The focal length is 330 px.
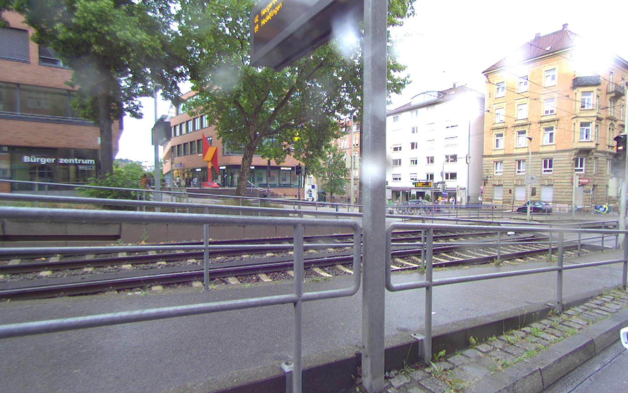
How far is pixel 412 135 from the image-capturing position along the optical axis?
61.1 meters

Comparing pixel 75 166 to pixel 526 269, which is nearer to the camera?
pixel 526 269

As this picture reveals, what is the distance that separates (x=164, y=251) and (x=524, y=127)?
163 feet

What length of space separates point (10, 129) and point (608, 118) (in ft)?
204

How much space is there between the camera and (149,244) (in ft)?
28.5

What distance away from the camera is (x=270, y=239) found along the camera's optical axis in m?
10.5

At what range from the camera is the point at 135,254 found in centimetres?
711

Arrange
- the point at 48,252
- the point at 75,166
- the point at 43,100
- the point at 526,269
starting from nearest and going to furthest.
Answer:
the point at 526,269 < the point at 48,252 < the point at 75,166 < the point at 43,100

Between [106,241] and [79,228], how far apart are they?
692 millimetres

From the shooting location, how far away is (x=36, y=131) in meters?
21.4

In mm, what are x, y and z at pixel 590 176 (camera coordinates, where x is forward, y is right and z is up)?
(41320, 34916, 2424)

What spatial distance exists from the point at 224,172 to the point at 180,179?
14.3 m

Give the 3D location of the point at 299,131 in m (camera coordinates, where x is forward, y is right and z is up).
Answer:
(24.59, -1.07, 4.62)

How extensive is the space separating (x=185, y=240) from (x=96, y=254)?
6.78 ft

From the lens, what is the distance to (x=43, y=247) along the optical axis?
820 centimetres

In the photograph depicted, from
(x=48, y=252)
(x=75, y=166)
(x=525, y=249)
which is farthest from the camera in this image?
(x=75, y=166)

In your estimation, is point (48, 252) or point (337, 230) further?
point (337, 230)

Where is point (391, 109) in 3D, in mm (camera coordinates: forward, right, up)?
(2166, 510, 549)

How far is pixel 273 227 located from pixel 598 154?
4938cm

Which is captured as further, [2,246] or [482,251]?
[482,251]

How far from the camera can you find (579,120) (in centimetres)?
3967

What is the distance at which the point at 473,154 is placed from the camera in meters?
54.0

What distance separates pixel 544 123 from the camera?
140 ft
